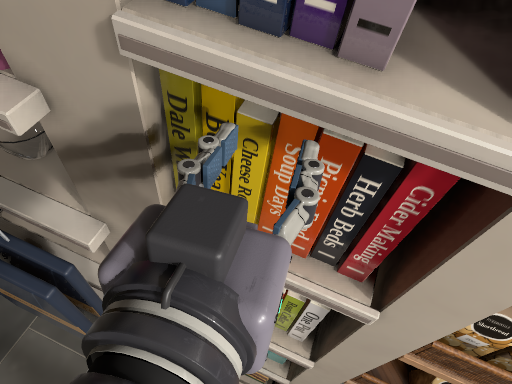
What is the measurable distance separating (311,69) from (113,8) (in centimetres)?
15.1

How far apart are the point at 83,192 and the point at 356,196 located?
410 mm

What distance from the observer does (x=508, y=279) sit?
30.4cm

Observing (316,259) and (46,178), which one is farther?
(46,178)

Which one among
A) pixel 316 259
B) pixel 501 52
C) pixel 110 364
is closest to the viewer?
pixel 110 364

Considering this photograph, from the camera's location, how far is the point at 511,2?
32.3cm

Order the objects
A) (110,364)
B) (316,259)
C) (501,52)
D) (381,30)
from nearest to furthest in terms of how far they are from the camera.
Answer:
(110,364)
(381,30)
(501,52)
(316,259)

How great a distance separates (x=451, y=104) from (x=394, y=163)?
0.081 metres

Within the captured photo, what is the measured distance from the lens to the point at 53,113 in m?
0.397

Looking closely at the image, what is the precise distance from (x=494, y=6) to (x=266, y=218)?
0.312 m

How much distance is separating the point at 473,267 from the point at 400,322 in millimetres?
166

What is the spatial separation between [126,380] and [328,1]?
23.0cm

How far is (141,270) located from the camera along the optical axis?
137mm

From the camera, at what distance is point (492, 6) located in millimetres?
314

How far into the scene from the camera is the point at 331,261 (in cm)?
46.0

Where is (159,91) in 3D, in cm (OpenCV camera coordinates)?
(-9.6, -10.0, 34.9)

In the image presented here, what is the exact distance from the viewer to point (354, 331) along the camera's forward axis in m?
0.526

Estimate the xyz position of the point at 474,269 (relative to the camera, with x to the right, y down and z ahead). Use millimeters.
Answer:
(194, 69, 312)

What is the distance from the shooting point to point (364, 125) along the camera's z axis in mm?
228

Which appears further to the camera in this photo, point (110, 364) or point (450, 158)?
point (450, 158)

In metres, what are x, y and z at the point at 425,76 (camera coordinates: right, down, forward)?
(0.116, -0.079, 0.240)

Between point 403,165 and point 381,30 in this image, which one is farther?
point 403,165

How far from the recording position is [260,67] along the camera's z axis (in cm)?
22.9
